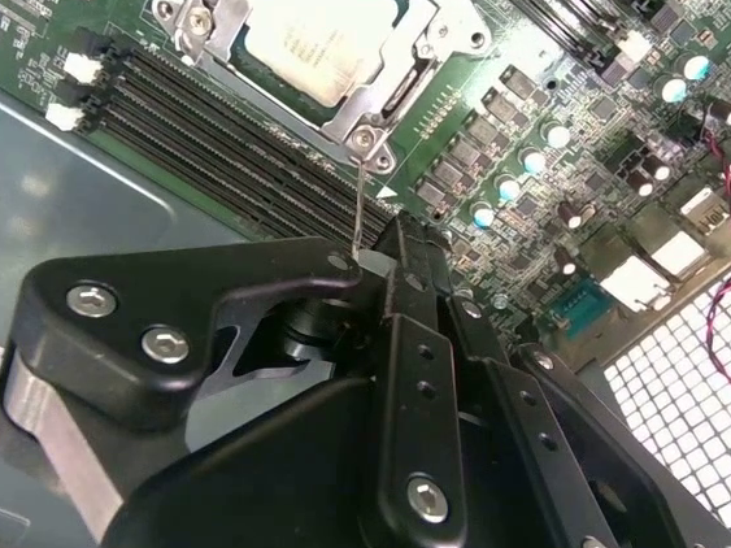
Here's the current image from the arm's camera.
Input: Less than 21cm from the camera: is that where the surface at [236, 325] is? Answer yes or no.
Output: yes
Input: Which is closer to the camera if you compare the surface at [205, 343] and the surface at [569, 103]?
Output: I'd say the surface at [205, 343].
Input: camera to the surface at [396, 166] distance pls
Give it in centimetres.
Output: It's about 21cm away.
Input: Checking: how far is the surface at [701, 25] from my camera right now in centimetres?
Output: It's roughly 17cm from the lens.
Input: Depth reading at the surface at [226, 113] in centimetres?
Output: That's 20cm.
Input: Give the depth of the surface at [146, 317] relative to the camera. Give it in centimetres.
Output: Estimated at 7cm.
